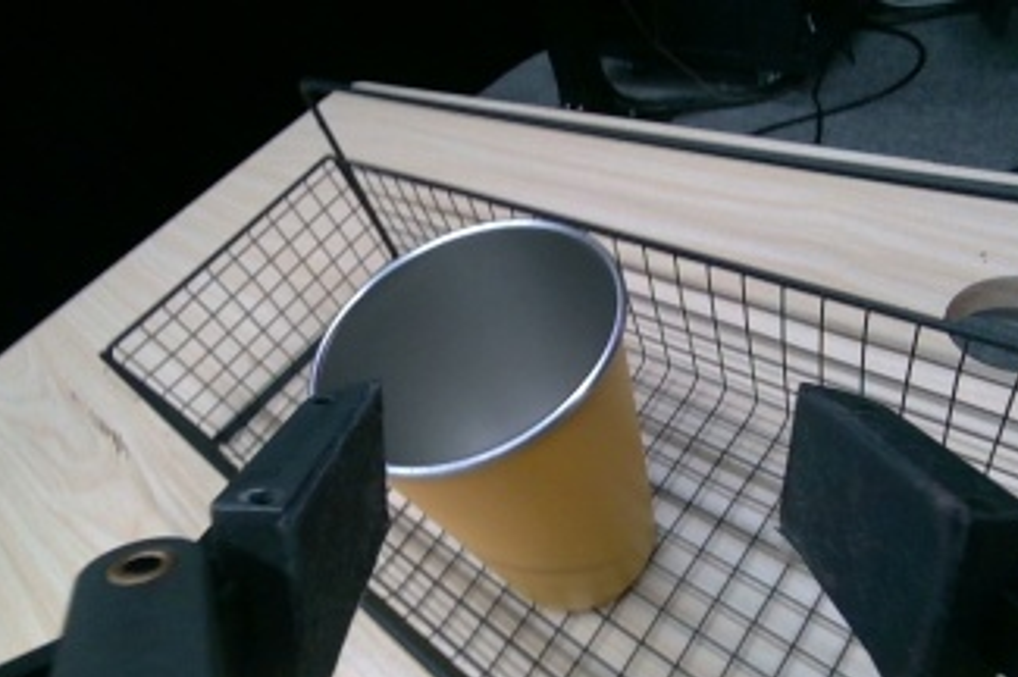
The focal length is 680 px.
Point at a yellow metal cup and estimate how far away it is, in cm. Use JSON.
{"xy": [480, 327], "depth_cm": 21.6}
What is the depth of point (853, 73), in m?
1.48
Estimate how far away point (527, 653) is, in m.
0.23
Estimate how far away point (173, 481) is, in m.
0.35
